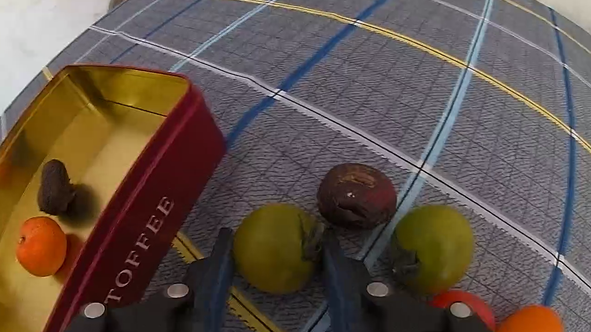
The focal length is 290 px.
The smooth green fruit at pixel <276, 240> needs to end up where the orange fruit at pixel <43, 242> is; how far left/right, up/down and forward/back should it go by the camera's axes? Answer in millimetres. A rough figure will do. 139 millimeters left, then 18 millimeters down, then 20 millimeters forward.
Is the smooth green fruit at pixel <276, 240> broader than 20 millimeters? Yep.
